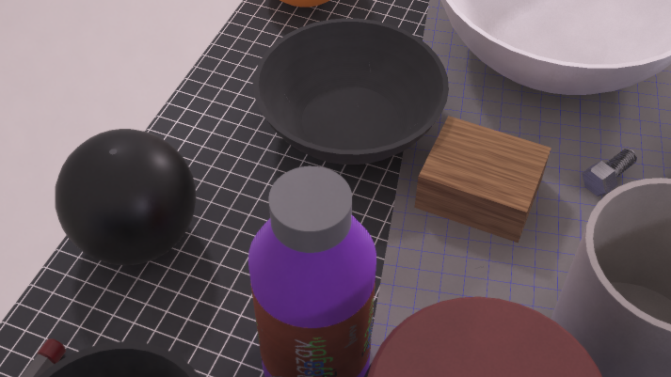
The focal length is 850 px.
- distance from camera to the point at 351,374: 0.370 meters
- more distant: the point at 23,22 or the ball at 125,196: The point at 23,22
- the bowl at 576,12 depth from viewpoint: 0.553 meters
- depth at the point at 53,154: 1.550 meters
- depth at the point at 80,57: 1.713 meters
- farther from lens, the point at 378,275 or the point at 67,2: The point at 67,2
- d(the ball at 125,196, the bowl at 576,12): 0.324 meters
